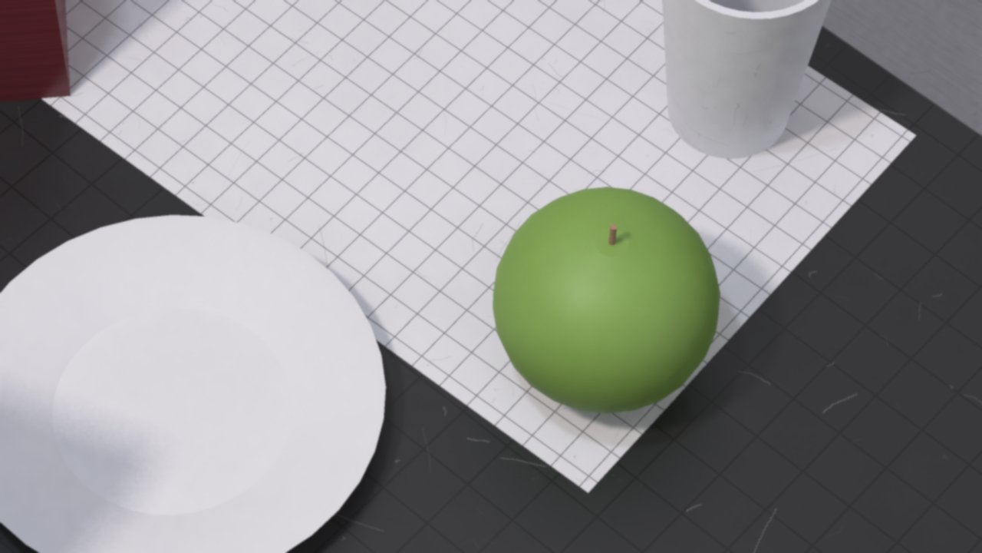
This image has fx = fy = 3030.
- Give an estimate of the distance between the plate at (182, 392) and the spot at (424, 324). Give it in m. Roughly is fine.
- 0.10m.
- How far off is the plate at (182, 392) from whoever took this picture in m? Roughly is fine.
- 1.13m.
- What's the distance to the spot at (424, 324) from the camera position in m? Roughly is fine.
- 1.16m.
- Please tell me the depth of the spot at (275, 443) as seen from the camera. Give it in m. Roughly is fine.
- 1.12m.
- What is the depth value of the spot at (336, 48) in m? Roughly is fine.
- 1.23m.
